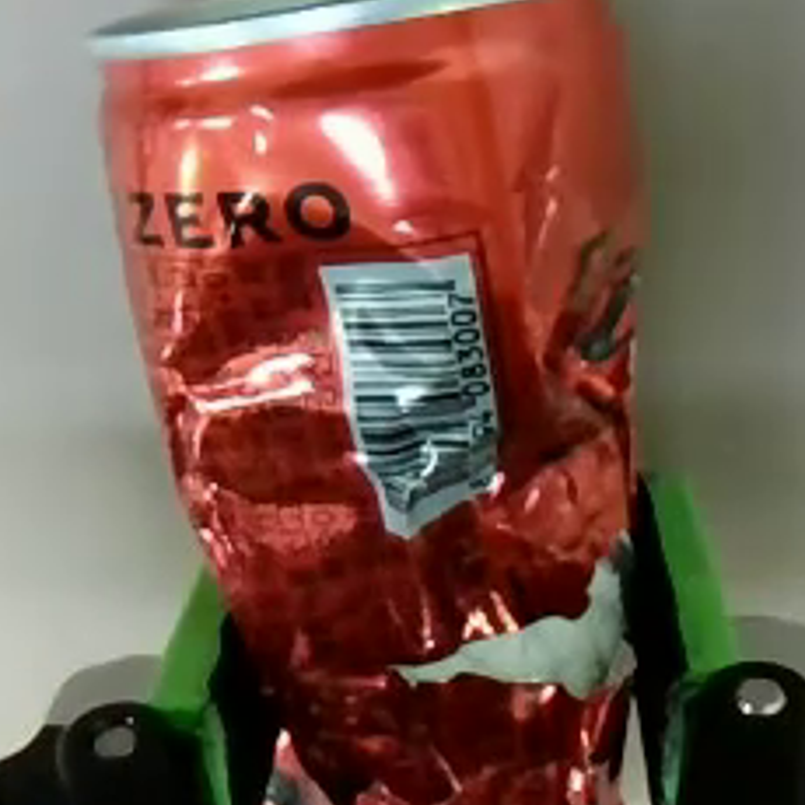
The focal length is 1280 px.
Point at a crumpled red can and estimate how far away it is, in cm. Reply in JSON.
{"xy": [397, 425], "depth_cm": 11.1}
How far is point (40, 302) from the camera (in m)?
0.161
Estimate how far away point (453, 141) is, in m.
0.104
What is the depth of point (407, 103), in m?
0.102
